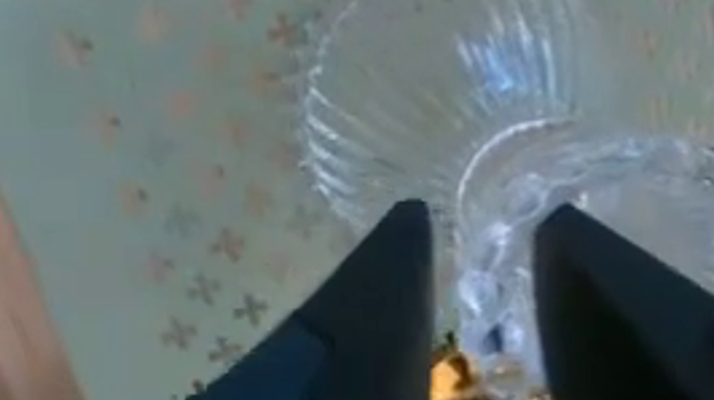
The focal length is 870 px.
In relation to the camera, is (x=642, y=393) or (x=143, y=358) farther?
(x=143, y=358)

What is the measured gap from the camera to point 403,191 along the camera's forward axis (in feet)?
0.599

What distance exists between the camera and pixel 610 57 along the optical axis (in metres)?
0.183

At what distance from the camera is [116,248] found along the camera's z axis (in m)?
0.185

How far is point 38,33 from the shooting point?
167 millimetres

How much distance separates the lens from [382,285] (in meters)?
0.082

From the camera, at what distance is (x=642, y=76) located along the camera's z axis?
0.608 ft

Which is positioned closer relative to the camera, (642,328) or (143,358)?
(642,328)

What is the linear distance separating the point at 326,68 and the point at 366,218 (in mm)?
33

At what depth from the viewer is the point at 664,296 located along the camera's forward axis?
3.08 inches

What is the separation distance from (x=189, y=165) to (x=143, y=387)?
52 millimetres

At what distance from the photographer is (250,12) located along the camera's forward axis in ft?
0.560

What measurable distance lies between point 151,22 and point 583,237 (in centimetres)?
10.6

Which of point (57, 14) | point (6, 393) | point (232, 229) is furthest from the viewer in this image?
point (6, 393)

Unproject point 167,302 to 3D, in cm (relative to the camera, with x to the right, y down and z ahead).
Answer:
(-3.9, 2.1, 19.1)

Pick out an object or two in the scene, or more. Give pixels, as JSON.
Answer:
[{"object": "clear glass candle stick holder", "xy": [449, 92]}]

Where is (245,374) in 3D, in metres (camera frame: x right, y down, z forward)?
(-0.008, 0.013, 0.067)

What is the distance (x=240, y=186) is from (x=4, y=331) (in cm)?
21.2
